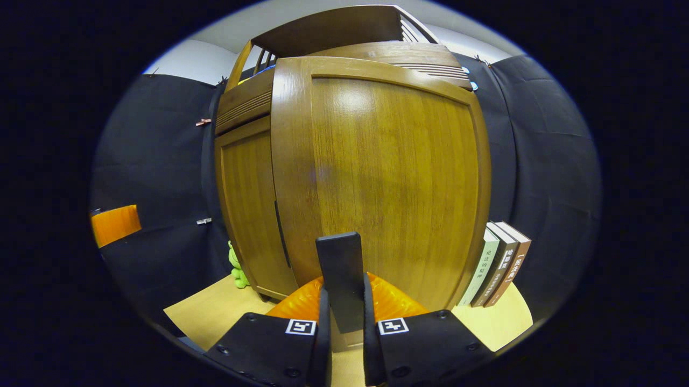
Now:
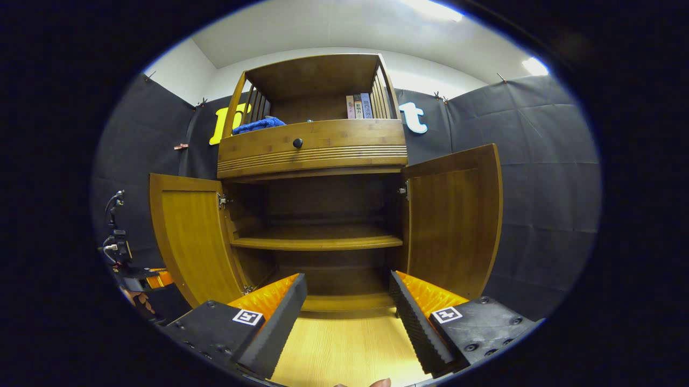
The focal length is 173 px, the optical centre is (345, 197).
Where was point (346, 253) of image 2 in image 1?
hidden
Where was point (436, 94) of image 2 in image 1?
[477, 57]
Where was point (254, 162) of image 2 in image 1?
[250, 107]
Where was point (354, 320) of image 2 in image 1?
hidden
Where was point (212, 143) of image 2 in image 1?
hidden
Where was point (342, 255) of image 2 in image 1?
hidden
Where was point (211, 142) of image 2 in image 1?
hidden
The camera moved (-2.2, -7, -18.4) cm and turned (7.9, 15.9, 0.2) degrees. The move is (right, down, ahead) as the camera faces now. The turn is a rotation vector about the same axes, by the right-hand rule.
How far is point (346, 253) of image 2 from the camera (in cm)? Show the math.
In image 1: hidden, so can't triangulate
Depth: about 84.7 cm
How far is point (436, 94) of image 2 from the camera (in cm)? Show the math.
In image 1: (477, 57)
Lens distortion: too large to triangulate
Depth: about 106.0 cm
